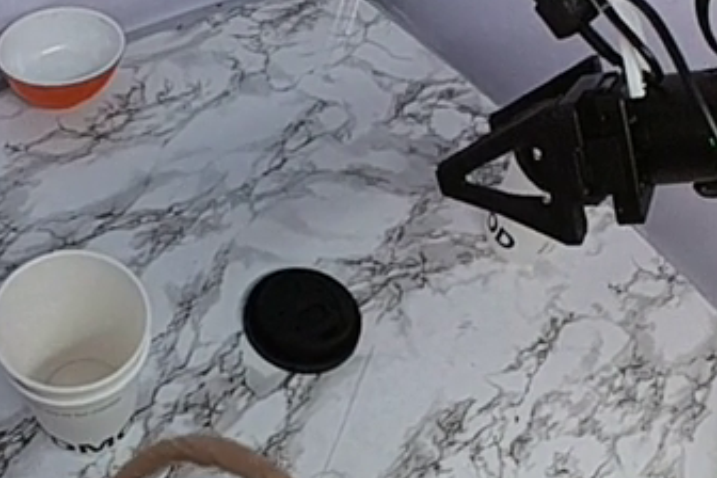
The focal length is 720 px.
Sliding a ruler held flat across the picture from its top edge downward, which of the cup or the marble does the ruler reach first? the cup
If you walked around to the far side and faced the camera, would the marble be on your right or left relative to the black lid? left
Starting your eye at the marble in the image and moving it to the cup, does your gaze move right or left? left
Panning which way, right or left, would carry the cup out of view before it ever reaches the centre? right
Would the small orange-and-white bowl @ <58, 56> be on the right or left hand side of a person facing the camera head-on? right
